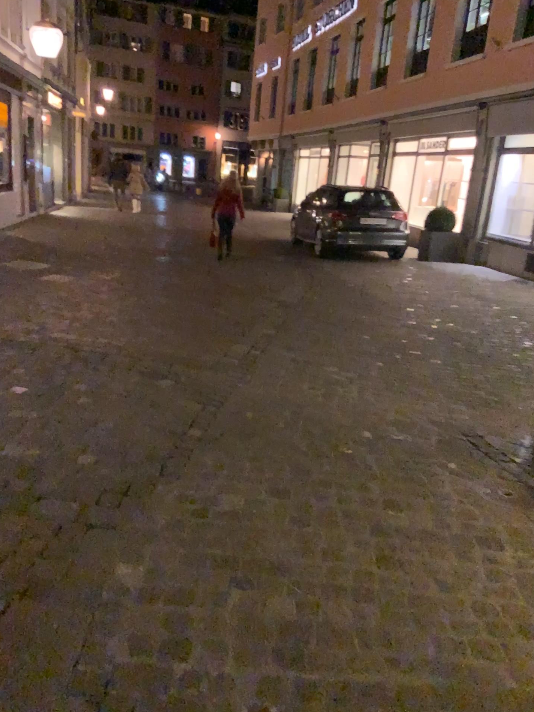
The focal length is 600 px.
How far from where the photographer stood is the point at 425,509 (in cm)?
260

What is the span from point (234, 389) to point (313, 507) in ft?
4.97

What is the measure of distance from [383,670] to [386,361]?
10.6 feet

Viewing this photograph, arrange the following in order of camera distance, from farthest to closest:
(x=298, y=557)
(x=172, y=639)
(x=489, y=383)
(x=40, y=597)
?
1. (x=489, y=383)
2. (x=298, y=557)
3. (x=40, y=597)
4. (x=172, y=639)

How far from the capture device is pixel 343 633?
188 cm

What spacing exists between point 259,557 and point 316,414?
57.6 inches

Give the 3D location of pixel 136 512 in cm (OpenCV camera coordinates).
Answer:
(-54, 65, 249)

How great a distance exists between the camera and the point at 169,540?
2319 mm

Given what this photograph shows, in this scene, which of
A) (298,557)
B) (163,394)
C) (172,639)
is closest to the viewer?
(172,639)

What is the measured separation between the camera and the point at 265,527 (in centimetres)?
244

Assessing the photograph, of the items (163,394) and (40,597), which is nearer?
(40,597)

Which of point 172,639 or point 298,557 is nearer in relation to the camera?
point 172,639

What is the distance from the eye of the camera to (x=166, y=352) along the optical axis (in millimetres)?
4656

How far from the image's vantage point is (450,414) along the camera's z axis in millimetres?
3732

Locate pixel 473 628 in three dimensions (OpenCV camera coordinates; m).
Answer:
(0.66, 0.87, 1.93)

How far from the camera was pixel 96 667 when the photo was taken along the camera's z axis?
1.71 m

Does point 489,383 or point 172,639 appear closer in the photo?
point 172,639

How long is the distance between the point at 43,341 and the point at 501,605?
3.72 m

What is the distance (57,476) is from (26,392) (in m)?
1.05

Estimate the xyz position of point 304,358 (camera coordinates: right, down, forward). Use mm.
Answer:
(299, 18, 4755)

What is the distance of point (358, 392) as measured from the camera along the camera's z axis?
4039 mm

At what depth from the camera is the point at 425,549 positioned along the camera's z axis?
2322 millimetres

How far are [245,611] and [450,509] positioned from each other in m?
1.11
